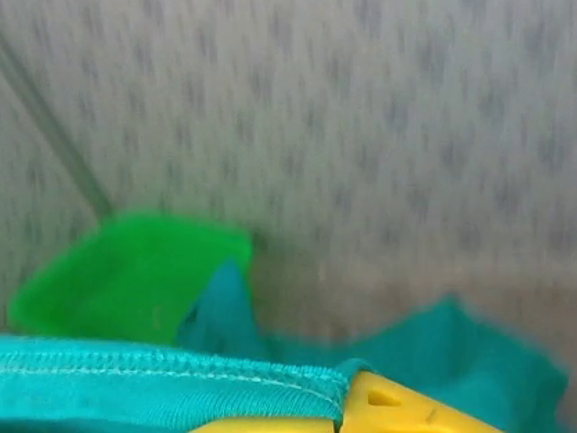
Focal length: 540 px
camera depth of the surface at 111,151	93.2 cm.
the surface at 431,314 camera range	60.0 cm.
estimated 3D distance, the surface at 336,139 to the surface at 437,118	14.1 cm.
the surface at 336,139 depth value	70.8 cm.
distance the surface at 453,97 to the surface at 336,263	32.3 cm.
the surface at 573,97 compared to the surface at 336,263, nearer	The surface at 573,97.
